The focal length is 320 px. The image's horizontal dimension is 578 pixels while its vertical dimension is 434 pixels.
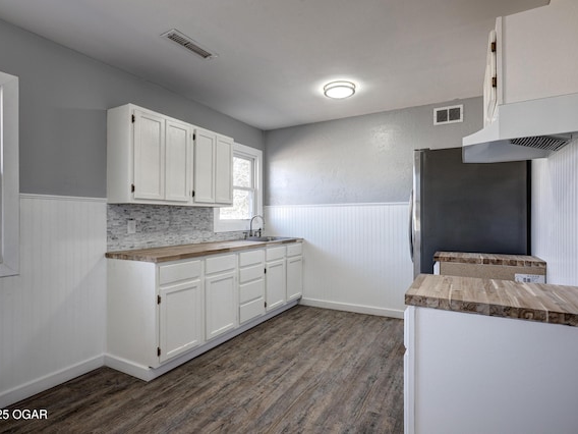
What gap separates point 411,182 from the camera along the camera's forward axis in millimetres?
3646

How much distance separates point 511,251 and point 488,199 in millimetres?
411

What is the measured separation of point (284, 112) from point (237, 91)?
0.80m

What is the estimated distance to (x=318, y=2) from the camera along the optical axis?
191 cm

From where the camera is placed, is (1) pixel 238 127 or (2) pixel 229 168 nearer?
(2) pixel 229 168

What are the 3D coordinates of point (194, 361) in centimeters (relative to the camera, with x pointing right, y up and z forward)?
(-79, -121, 267)

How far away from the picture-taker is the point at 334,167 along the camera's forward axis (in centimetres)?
412

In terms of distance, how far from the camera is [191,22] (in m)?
2.12

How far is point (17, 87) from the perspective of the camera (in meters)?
2.15

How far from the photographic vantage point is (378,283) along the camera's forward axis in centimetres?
381

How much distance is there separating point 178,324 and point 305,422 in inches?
48.1

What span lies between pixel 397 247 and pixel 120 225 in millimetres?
2890

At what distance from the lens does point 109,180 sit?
267cm

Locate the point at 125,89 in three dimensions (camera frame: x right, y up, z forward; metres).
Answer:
(-1.44, 1.13, 2.83)

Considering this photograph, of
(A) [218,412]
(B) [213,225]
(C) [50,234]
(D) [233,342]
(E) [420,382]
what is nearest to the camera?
(E) [420,382]

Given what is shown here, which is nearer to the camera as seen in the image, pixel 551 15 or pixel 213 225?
pixel 551 15

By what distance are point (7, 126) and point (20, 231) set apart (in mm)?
684

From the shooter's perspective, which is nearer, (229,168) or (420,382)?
(420,382)

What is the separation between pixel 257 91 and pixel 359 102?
1.15 metres

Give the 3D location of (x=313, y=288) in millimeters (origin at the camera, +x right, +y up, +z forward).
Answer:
(340, -966, 4238)

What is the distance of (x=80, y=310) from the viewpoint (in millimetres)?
2489

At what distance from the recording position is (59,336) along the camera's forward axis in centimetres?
236

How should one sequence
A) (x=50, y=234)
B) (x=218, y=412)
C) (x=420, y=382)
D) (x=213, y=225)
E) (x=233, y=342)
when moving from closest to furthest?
(x=420, y=382)
(x=218, y=412)
(x=50, y=234)
(x=233, y=342)
(x=213, y=225)
